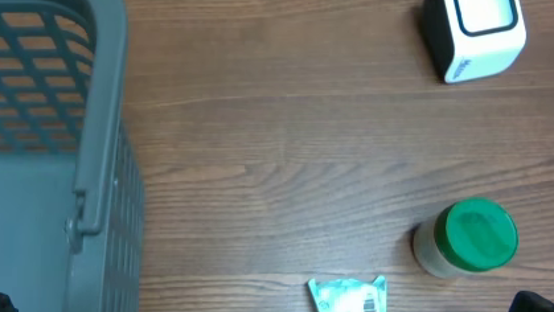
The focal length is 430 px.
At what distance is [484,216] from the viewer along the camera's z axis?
0.406 metres

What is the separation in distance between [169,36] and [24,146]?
0.738ft

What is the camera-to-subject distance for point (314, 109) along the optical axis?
530mm

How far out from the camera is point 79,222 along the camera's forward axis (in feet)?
0.650

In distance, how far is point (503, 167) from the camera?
0.518 m

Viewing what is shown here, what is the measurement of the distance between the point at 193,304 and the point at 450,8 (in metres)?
0.434

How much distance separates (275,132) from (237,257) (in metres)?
0.153

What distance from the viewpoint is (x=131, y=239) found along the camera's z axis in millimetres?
369

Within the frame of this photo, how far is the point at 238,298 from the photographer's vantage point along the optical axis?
442 mm

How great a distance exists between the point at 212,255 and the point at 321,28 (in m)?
0.326

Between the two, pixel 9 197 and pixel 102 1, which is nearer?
pixel 102 1

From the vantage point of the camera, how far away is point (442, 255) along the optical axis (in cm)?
41.4

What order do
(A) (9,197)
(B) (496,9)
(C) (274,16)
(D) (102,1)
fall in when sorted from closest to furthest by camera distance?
(D) (102,1) < (A) (9,197) < (B) (496,9) < (C) (274,16)

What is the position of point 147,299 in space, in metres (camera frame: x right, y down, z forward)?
(-0.135, 0.149, 0.434)

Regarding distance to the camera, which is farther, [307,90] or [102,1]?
[307,90]

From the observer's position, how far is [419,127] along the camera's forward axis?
530 mm

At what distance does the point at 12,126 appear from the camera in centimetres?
42.6

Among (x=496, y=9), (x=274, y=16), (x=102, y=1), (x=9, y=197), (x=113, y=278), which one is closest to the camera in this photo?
(x=102, y=1)

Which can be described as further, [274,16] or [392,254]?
[274,16]

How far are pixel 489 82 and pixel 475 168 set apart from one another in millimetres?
122

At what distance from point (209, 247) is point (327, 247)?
12.7 centimetres

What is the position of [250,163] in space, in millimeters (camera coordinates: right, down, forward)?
(-32, 9, 498)

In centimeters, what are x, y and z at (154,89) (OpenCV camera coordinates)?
(-15.3, -8.3, 52.5)
